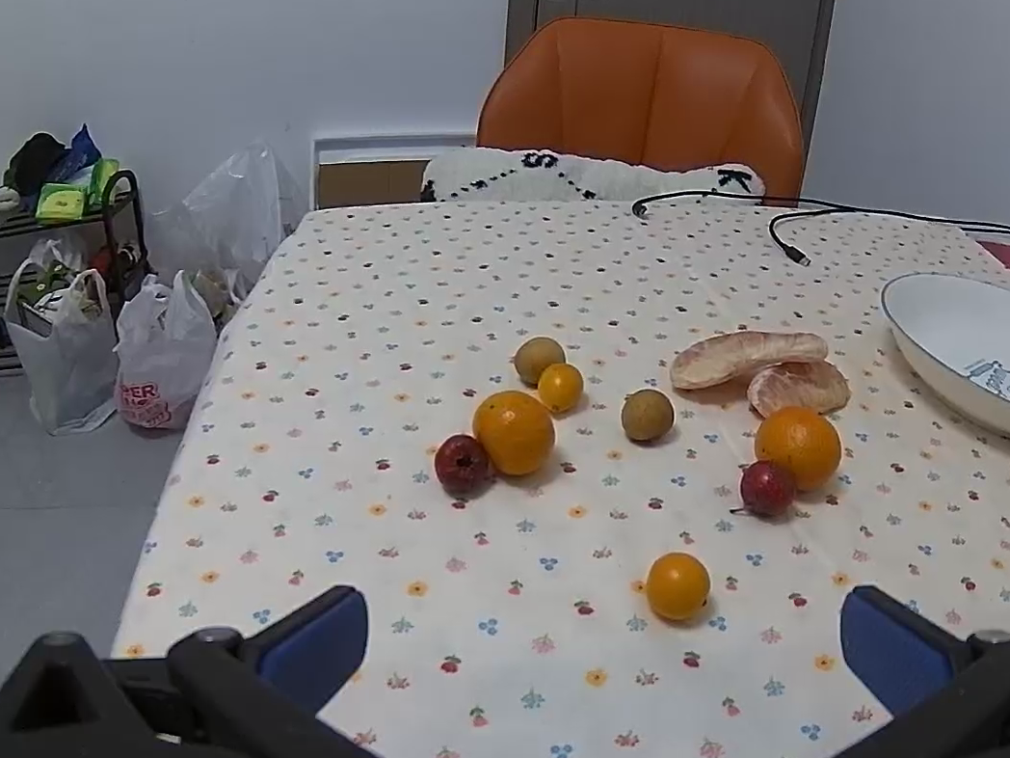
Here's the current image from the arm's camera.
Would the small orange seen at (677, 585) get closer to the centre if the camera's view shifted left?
No

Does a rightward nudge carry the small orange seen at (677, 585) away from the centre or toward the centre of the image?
Away from the centre

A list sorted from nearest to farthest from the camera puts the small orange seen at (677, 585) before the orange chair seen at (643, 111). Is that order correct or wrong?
Correct

